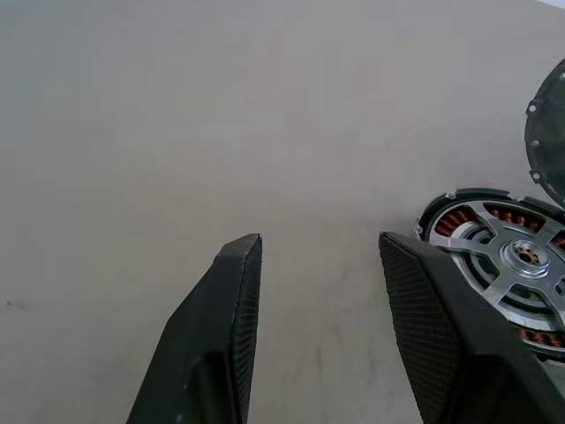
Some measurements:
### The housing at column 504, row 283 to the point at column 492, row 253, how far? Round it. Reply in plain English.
0.02 metres

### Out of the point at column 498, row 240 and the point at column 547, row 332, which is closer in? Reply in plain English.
It's the point at column 547, row 332.

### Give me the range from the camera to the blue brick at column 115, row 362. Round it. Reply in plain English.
I don't see the blue brick anywhere in the frame.

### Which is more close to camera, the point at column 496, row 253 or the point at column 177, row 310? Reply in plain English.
The nearer one is the point at column 177, row 310.

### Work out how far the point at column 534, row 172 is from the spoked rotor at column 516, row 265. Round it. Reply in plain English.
Approximately 0.05 metres.

